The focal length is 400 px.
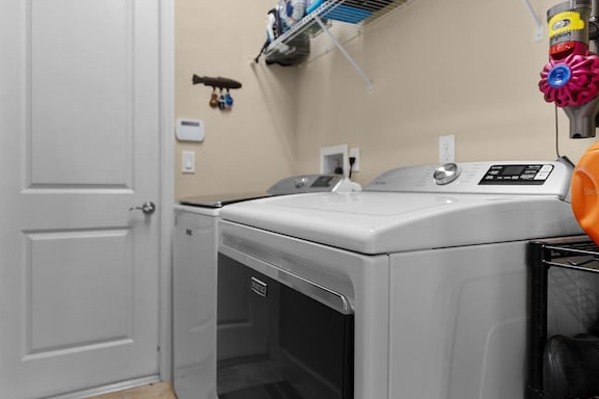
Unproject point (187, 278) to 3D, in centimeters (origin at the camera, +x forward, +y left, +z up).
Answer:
(171, 48, -34)

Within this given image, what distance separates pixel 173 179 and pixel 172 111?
364 mm

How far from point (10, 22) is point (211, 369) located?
178cm

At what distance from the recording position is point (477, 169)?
120 centimetres

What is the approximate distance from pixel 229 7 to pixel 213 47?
257 millimetres

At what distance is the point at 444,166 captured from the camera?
1301mm

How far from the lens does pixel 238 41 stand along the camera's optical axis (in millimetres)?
2306

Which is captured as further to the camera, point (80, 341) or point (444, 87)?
point (80, 341)

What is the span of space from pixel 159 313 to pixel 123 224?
20.3 inches

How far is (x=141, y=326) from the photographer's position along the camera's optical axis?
2.10 meters

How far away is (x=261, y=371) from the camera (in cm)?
105

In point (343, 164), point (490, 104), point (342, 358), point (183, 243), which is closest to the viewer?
point (342, 358)

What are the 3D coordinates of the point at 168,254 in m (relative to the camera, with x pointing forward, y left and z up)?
(2.14, 0.71, -0.29)

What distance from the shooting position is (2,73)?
1.77 m

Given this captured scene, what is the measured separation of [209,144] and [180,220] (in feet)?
1.94

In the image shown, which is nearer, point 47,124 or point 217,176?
point 47,124

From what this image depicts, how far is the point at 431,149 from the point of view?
1585mm

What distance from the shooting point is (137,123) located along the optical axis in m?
2.06

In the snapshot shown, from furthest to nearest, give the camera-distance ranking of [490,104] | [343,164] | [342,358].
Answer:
[343,164], [490,104], [342,358]

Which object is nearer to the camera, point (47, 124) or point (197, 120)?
point (47, 124)

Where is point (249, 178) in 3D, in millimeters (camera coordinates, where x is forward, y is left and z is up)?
(2375, 299, 128)

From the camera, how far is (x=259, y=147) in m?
2.41

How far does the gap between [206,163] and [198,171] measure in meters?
0.06
